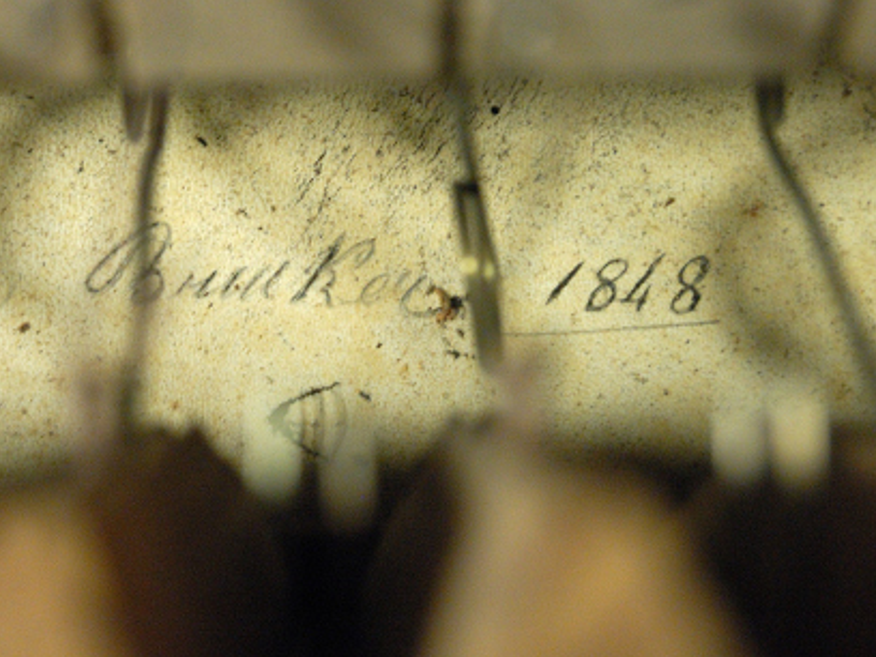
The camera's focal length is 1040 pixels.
Q1. Okay, and how long is the handwritten date 1848 @ <634, 284>? (in inches) Tell me briefly.
A1. around 0.7 inches

